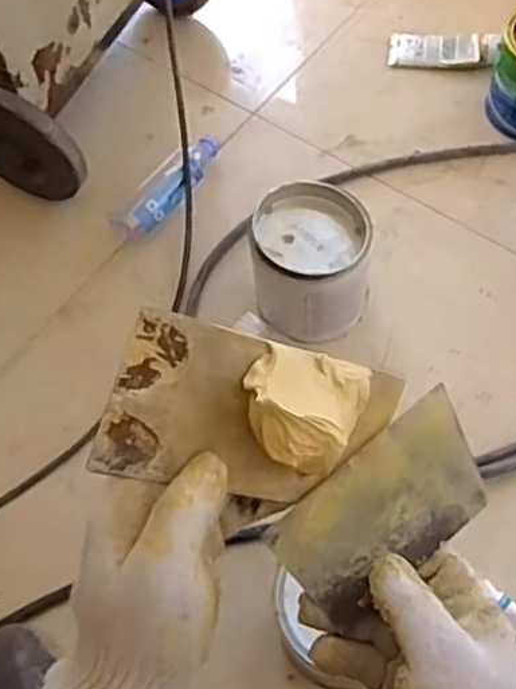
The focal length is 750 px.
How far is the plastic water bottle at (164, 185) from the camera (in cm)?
113.0
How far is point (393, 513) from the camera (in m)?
0.428
